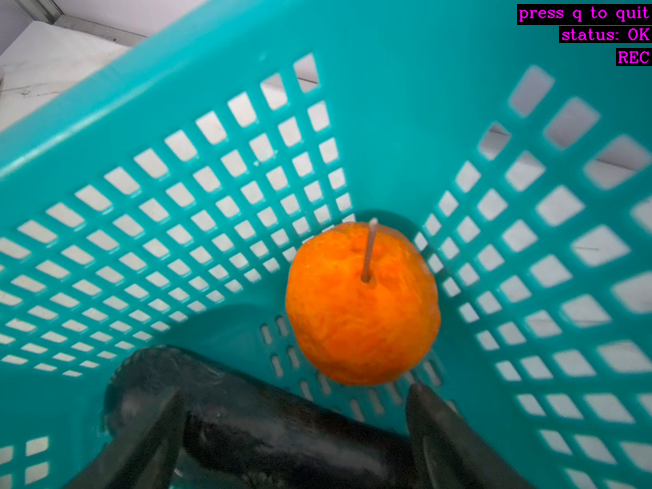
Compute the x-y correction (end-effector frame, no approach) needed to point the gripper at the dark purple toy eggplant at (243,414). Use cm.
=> 1.6 cm to the left, 0.9 cm down
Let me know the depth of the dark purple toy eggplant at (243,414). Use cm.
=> around 9.9 cm
